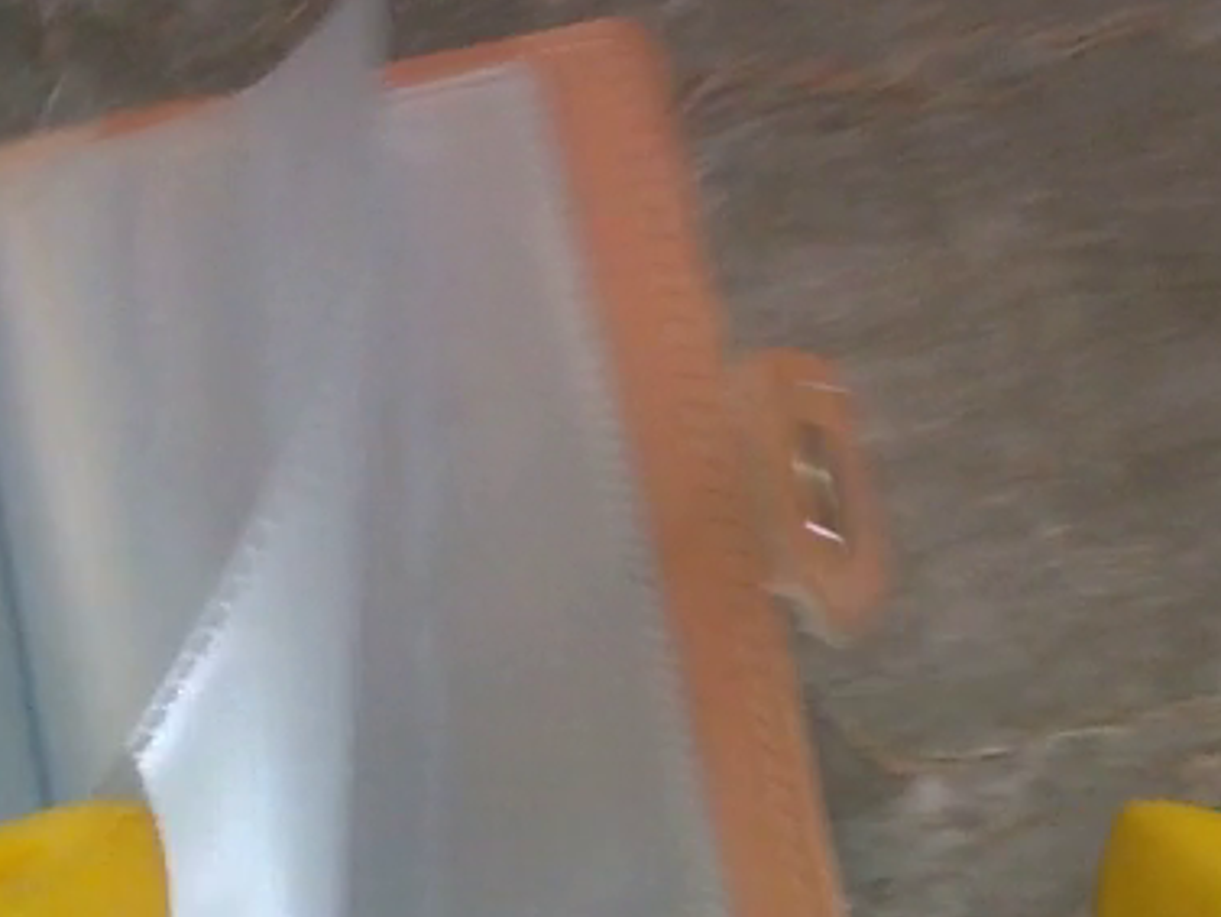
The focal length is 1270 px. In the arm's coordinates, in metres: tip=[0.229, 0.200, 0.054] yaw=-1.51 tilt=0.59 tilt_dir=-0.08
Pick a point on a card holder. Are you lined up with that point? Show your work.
Card holder: pixel (684, 597)
Going straight down, the gripper lands at: (599, 772)
Gap right in the image ≈ 0.009 m
Gap up in the image ≈ 0.017 m
Image right, in the arm's axes = (cos(yaw), sin(yaw)) = (cos(-1.51), sin(-1.51)) = (0.061, -0.998)
Image up, in the arm's axes = (-sin(yaw), cos(yaw)) = (0.998, 0.061)
Move = gap right * image right + gap up * image up = 0.009 * (0.061, -0.998) + 0.017 * (0.998, 0.061) = (0.018, -0.008) m
New position = tip + move = (0.229, 0.200) + (0.018, -0.008) = (0.247, 0.192) m
Length of the move = sqrt(0.018^2 + (-0.008)^2) = 0.01970 m
Lined up (within 0.02 m)? 0.01970 < 0.02, so yes
